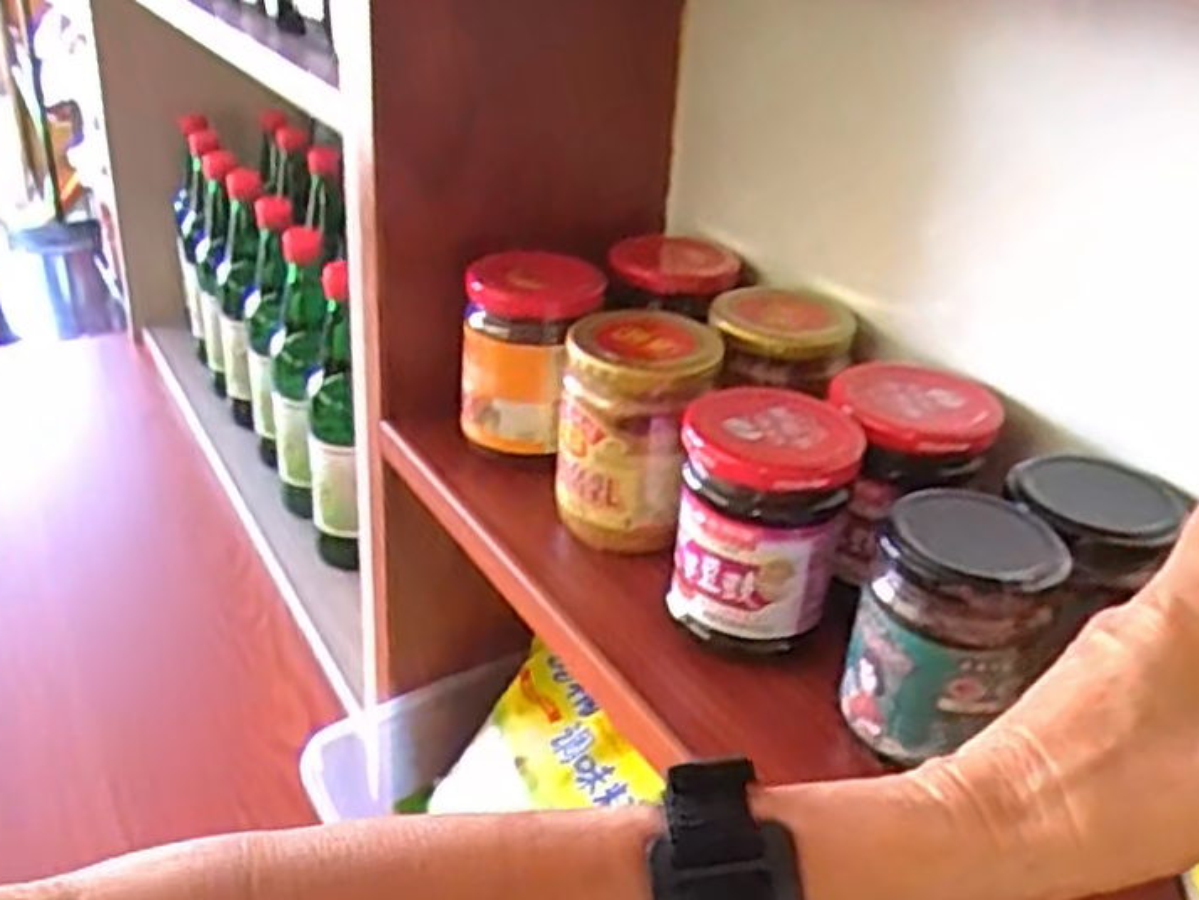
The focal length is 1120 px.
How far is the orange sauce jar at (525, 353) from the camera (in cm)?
54.9
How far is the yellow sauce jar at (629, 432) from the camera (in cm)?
49.3
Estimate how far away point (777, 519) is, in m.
0.403
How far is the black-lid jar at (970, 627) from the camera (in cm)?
37.5
